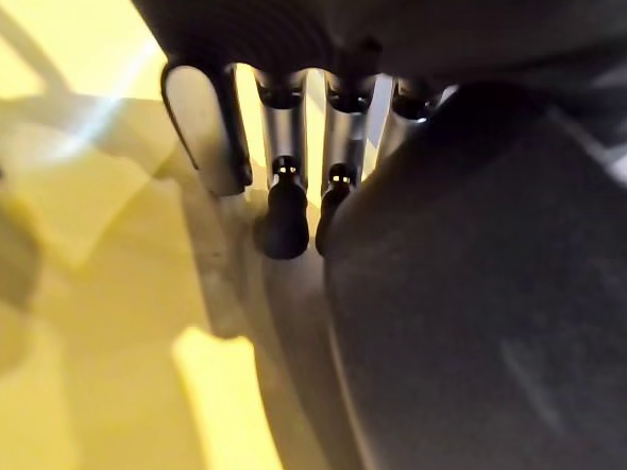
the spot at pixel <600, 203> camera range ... 4.1 centimetres
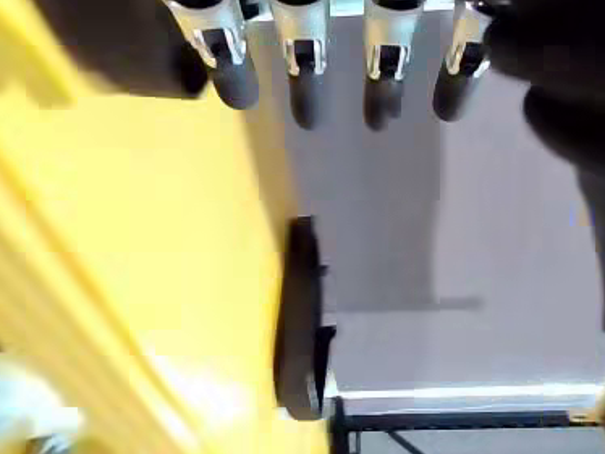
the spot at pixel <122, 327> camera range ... 13.2 centimetres
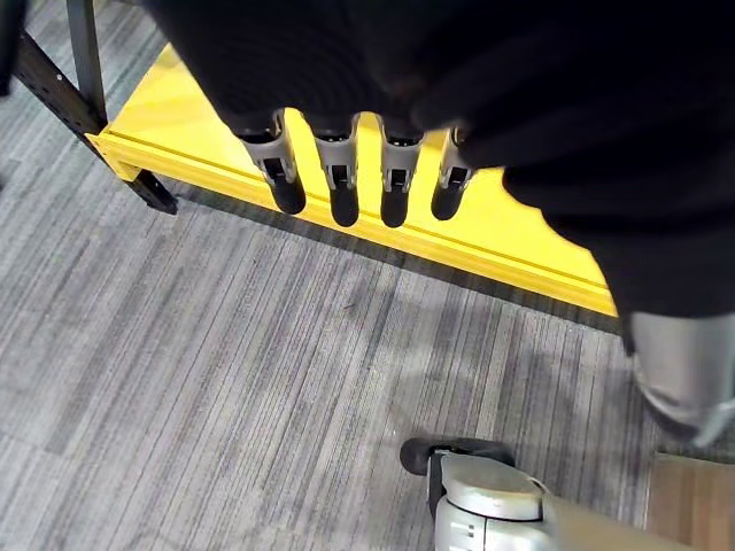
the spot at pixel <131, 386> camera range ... 59.3 centimetres
